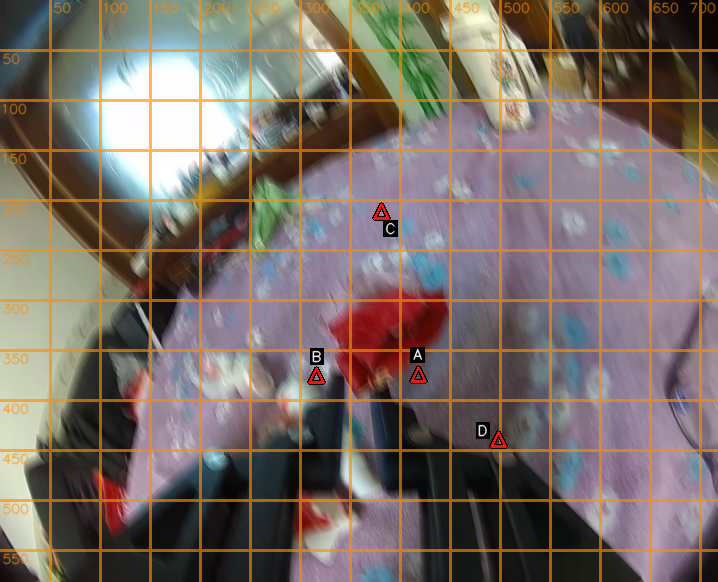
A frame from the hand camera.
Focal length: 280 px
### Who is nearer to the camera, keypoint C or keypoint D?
keypoint D

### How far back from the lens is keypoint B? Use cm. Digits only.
21.9

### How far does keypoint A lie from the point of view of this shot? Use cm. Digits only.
17.4

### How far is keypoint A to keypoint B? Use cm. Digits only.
8.7

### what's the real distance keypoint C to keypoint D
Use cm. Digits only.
27.0

